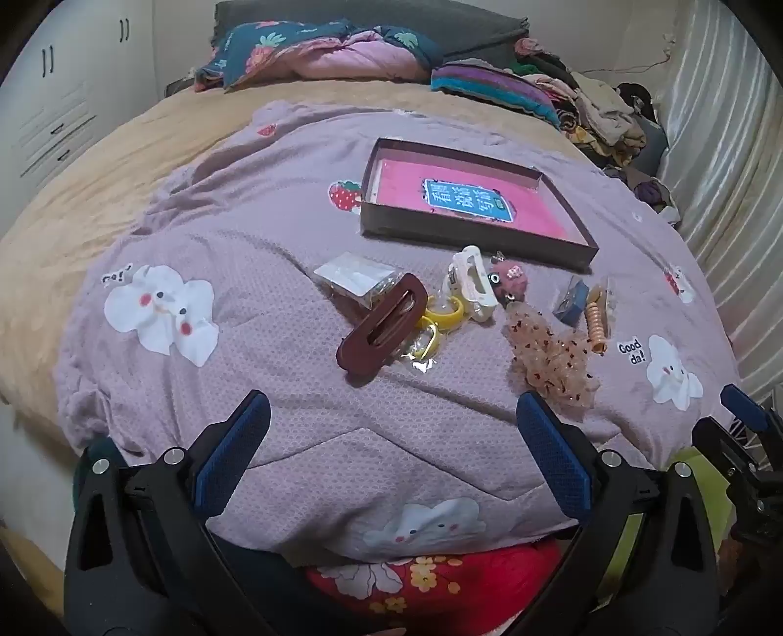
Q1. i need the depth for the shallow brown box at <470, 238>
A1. 31.6 cm

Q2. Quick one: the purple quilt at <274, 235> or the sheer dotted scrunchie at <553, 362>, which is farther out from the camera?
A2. the purple quilt

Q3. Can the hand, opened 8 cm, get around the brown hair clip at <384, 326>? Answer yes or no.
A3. yes

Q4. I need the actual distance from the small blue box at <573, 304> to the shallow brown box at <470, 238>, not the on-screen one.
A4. 13.2 cm

